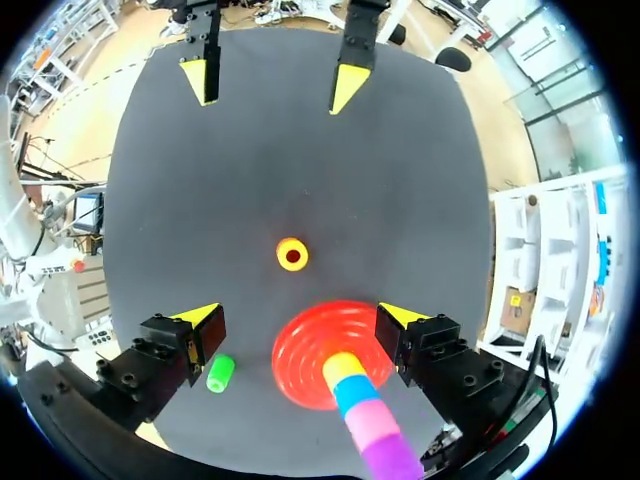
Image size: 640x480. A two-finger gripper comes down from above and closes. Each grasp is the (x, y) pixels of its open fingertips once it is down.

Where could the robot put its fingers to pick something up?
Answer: [[204, 362], [238, 379]]

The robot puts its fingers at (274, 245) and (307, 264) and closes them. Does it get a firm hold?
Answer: Yes

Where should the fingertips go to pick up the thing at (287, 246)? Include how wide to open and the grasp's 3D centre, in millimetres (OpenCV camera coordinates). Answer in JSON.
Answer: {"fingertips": [[269, 260], [313, 246]], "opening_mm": 48, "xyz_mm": [-17, 21, 220]}

